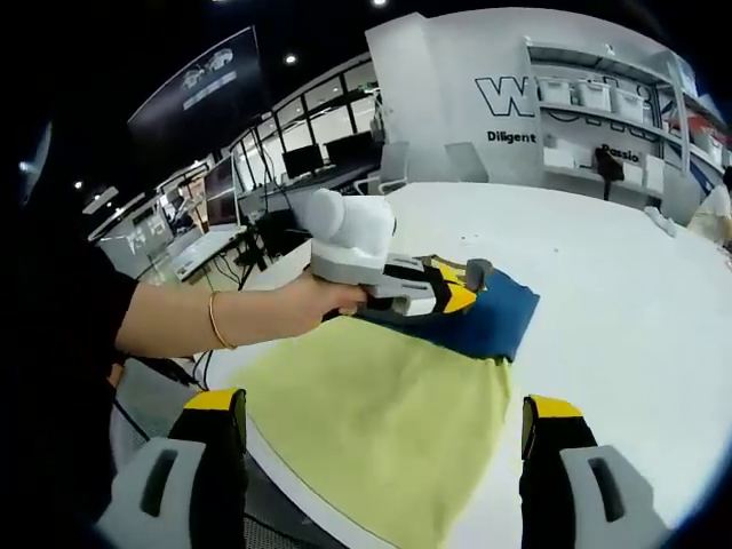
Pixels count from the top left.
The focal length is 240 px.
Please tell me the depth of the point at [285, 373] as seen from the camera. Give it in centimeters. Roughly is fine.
approximately 32 cm
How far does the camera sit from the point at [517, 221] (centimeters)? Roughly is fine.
approximately 58 cm
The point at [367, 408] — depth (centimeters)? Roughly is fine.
approximately 26 cm
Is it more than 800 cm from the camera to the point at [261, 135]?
no
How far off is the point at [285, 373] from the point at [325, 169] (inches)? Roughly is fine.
approximately 124 in
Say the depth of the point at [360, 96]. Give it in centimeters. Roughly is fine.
approximately 286 cm
